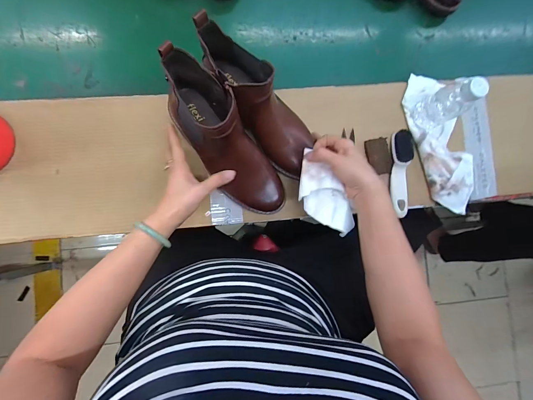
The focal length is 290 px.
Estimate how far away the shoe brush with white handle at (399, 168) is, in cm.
53.4
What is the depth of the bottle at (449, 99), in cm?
49.8
